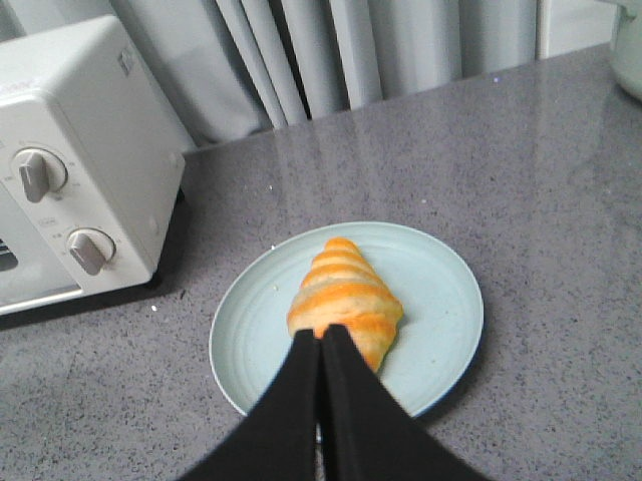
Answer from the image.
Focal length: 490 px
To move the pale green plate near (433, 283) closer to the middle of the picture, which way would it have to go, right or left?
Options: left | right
left
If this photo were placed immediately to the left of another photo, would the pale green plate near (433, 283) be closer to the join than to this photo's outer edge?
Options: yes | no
yes
